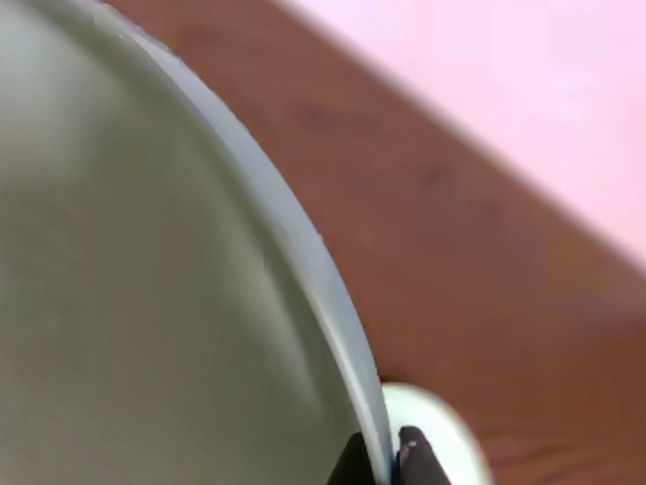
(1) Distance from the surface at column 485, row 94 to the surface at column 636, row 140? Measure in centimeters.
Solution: From the surface at column 636, row 140 to the surface at column 485, row 94 it is 16.9 cm.
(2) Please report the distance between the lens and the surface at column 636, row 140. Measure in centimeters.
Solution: Along the camera's viewing axis, the surface at column 636, row 140 is 56.8 cm out.
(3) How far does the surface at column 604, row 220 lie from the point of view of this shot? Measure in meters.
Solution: The estimated depth of the surface at column 604, row 220 from the camera is 0.684 m.
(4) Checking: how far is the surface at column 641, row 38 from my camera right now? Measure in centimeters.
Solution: The distance from the camera to the surface at column 641, row 38 is 47.1 cm.
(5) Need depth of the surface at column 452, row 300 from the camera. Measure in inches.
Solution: In this image, the depth of the surface at column 452, row 300 is roughly 21.0 in.
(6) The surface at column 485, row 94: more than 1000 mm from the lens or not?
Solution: no
